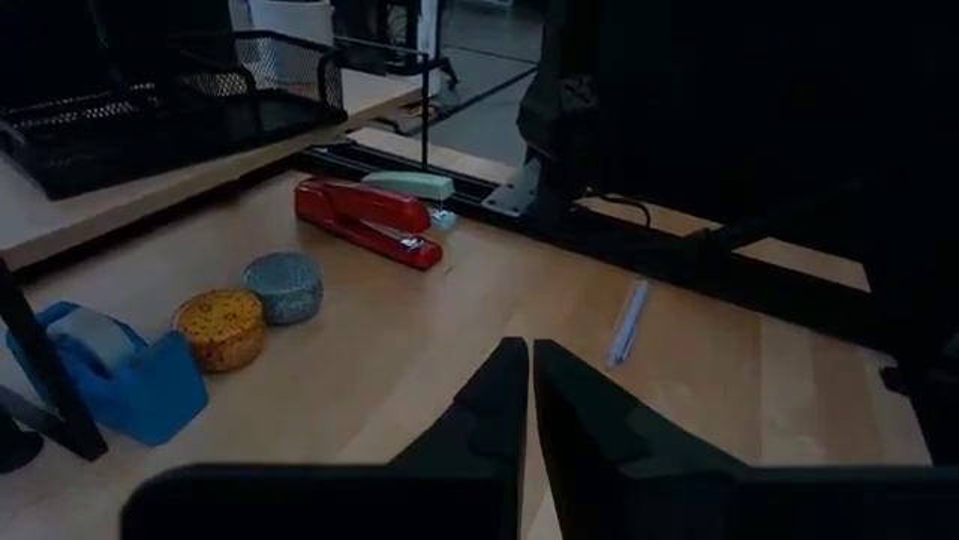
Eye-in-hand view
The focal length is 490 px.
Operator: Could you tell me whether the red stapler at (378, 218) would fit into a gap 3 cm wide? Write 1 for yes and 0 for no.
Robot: 0
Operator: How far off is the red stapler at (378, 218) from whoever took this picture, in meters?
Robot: About 0.507 m from the camera.
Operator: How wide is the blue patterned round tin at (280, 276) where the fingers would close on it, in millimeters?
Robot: About 50 mm.
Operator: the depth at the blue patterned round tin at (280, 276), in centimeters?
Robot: Estimated at 40.5 cm.
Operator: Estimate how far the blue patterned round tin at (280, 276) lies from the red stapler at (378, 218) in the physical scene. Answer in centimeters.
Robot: 13.3 cm or so.
